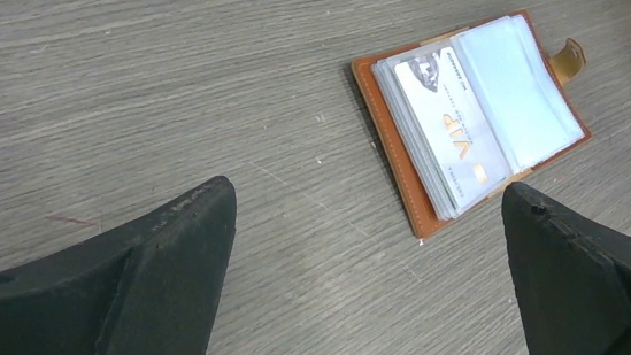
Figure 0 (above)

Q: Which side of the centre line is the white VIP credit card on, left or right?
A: Right.
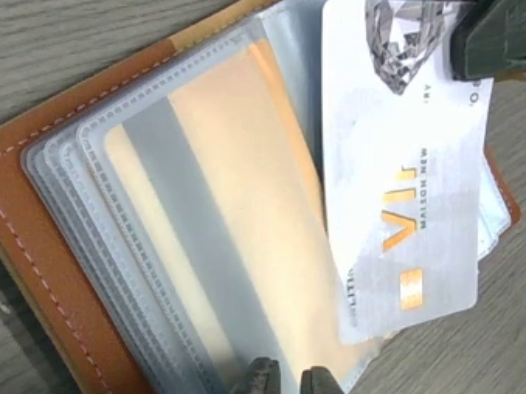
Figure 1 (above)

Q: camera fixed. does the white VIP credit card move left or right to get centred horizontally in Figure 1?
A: Left.
